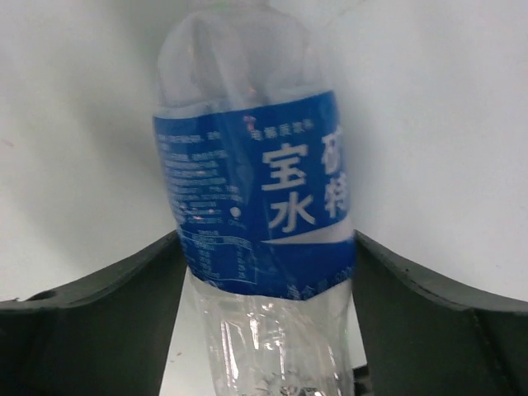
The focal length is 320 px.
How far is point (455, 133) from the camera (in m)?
0.138
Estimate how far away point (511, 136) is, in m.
0.137
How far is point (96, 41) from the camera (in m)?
0.138
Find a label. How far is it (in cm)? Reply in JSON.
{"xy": [256, 176], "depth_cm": 9.8}
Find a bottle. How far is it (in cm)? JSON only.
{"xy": [248, 129], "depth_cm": 9.4}
